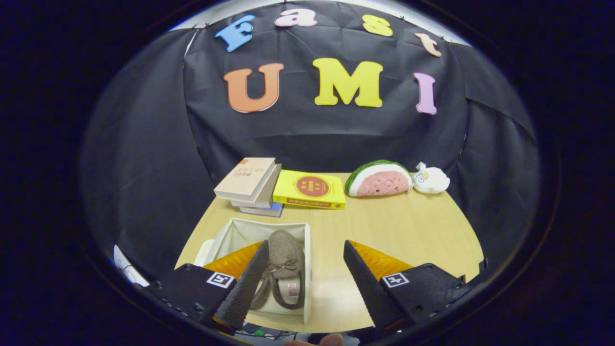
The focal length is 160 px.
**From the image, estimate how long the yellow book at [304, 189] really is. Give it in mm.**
It's about 259 mm long.

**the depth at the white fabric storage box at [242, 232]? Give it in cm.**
The white fabric storage box at [242, 232] sits about 32.9 cm away.

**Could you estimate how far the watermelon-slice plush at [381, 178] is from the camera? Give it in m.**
The watermelon-slice plush at [381, 178] sits about 0.567 m away.

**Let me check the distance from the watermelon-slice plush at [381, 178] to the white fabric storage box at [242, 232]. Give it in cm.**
Looks like 52.4 cm.

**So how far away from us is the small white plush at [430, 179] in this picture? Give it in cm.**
55.9 cm from the camera.

